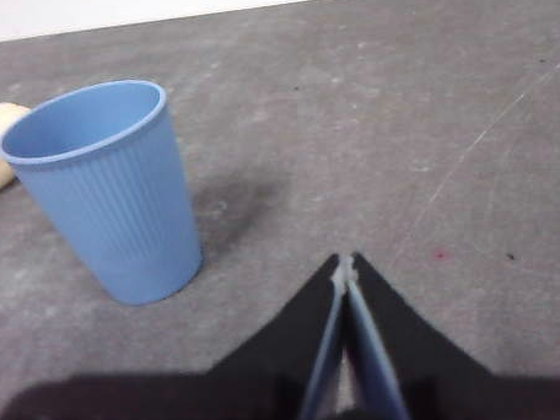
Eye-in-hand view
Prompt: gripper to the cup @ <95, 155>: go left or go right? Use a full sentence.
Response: To bring the tool in line with the cup @ <95, 155>, nudge it left.

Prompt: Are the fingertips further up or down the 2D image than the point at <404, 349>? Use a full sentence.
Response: In the 2D image, the fingertips appear further up.

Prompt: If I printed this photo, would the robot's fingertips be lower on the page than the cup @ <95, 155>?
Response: Yes.

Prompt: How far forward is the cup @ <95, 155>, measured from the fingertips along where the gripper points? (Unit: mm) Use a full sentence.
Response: In the pointing direction, the distance still to close between the jaws and the cup @ <95, 155> is 118mm.

